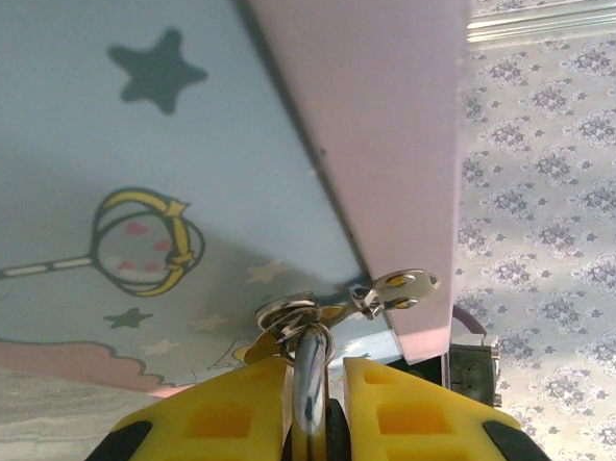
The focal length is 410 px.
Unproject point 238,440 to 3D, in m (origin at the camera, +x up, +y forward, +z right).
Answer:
(-0.031, 0.060, -0.010)

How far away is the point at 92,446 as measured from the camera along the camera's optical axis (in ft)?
0.471

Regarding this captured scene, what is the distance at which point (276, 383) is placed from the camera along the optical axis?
7.7cm

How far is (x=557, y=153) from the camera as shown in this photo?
25.86 inches

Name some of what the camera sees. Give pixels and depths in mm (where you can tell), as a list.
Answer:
- key ring (288,314)
- spare key (399,285): 84 mm
- pastel cartoon tin (126,132)

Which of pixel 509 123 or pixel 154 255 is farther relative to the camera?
pixel 509 123

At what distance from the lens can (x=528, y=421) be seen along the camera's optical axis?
2.010ft

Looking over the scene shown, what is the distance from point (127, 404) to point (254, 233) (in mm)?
130

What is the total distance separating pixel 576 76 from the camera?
663 millimetres

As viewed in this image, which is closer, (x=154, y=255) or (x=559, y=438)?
(x=154, y=255)

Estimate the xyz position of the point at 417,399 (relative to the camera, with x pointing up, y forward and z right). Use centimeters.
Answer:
(-2.9, 7.1, 1.9)

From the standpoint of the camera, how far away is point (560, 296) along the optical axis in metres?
0.626

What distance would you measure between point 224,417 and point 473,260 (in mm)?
665

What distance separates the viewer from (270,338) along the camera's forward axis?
0.289 ft

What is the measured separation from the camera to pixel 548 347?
620 millimetres

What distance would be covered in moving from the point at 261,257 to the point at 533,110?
0.747 meters

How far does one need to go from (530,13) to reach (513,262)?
417mm

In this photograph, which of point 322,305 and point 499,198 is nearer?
point 322,305
